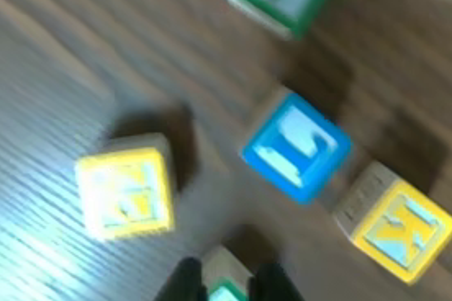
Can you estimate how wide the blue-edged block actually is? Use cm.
3.4
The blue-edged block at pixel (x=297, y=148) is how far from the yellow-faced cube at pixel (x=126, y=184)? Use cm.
6.3
